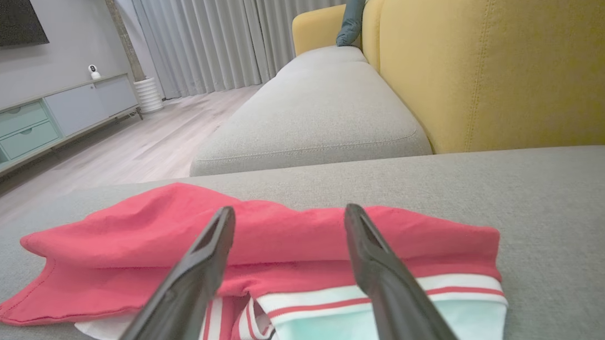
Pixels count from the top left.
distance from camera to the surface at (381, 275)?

About 0.08 m.

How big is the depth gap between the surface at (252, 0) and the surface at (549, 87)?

About 2.88 m.

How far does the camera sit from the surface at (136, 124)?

About 2.81 m.

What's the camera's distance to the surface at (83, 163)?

About 1.94 m.

